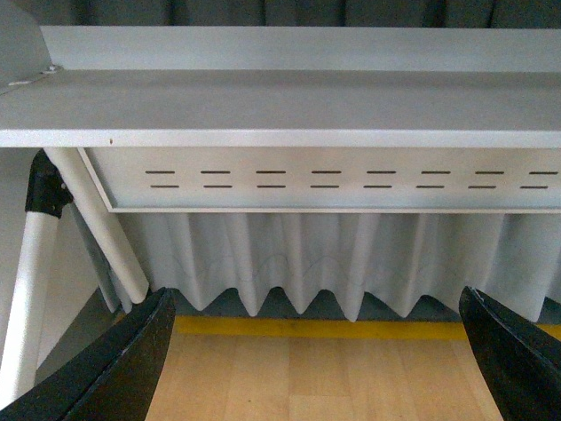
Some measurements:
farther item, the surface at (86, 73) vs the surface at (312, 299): the surface at (312, 299)
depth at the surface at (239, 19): 51.4 centimetres
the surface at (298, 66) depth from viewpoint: 51.7 centimetres
